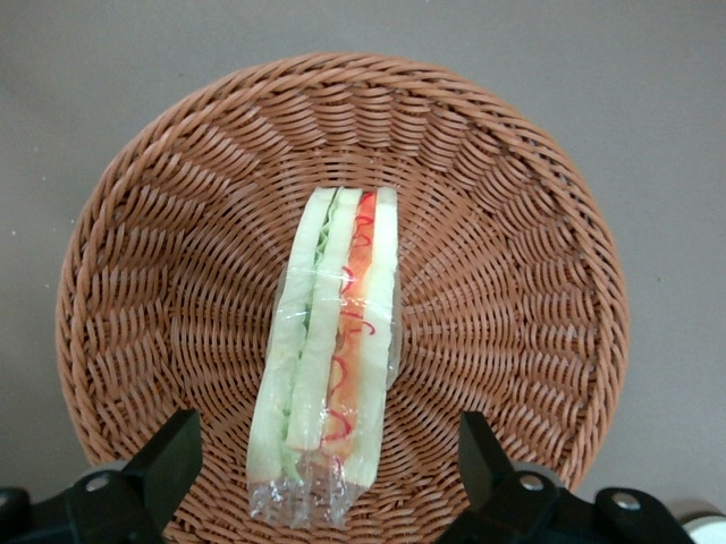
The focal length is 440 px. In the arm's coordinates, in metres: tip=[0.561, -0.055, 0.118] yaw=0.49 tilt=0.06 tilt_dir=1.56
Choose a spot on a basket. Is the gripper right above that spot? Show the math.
Basket: at (513, 291)
Spot straight below the gripper: (333, 418)
Gap right in the image ≈ 0.106 m
Gap up in the image ≈ 0.031 m
Image right, in the arm's axes = (cos(yaw), sin(yaw)) = (cos(0.49), sin(0.49)) = (0.882, 0.471)
Image up, in the arm's axes = (-sin(yaw), cos(yaw)) = (-0.471, 0.882)
Move = gap right × image right + gap up × image up = 0.106 × (0.882, 0.471) + 0.031 × (-0.471, 0.882) = (0.079, 0.077) m
Goal = tip + move = (0.561, -0.055) + (0.079, 0.077) = (0.640, 0.022) m
Distance to move = √(0.079² + 0.077²) = 0.110 m
Lined up (within 0.02 m)? 0.110 ≥ 0.02, so no
